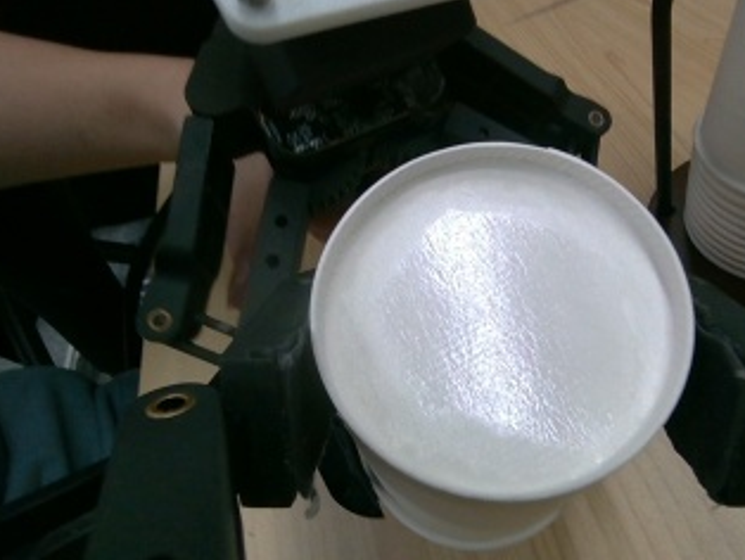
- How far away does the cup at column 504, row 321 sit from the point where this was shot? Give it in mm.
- 78 mm.
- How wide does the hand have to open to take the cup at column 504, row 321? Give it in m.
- Probably around 0.055 m.
